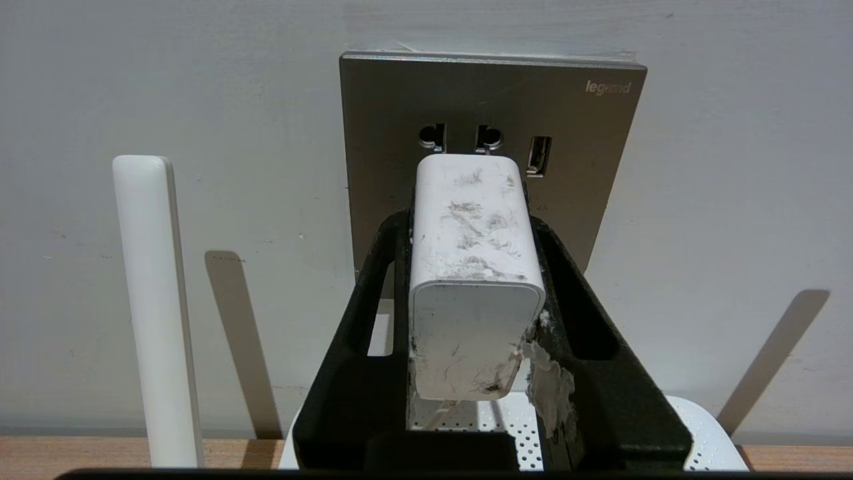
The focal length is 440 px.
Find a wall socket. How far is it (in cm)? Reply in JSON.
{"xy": [555, 104], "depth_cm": 12.0}
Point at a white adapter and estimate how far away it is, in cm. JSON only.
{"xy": [475, 287], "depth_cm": 8.8}
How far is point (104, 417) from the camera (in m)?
0.21
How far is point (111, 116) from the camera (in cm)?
13.1
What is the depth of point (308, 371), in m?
0.20
